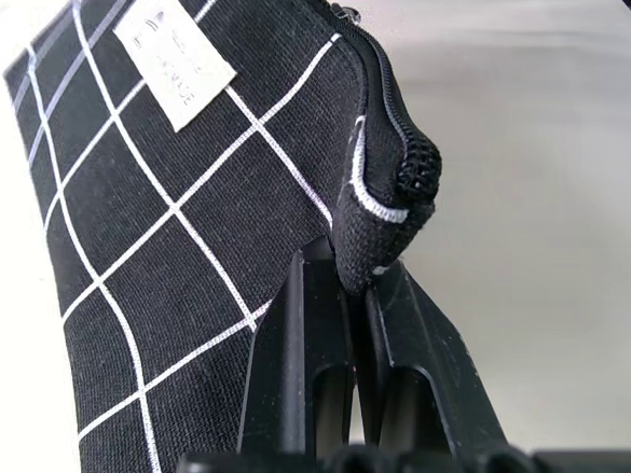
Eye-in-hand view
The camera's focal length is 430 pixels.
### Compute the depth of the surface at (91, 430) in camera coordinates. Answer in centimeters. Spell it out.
Eleven centimetres.

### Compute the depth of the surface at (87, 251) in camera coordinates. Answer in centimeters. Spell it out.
Fifteen centimetres.

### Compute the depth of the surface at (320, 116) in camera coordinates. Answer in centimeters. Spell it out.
Eleven centimetres.

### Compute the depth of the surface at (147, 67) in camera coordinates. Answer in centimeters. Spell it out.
Fifteen centimetres.

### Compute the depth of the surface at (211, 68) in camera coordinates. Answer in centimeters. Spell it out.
Thirteen centimetres.

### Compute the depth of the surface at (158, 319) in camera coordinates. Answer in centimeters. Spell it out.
Twelve centimetres.

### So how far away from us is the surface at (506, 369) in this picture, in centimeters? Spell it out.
Twelve centimetres.

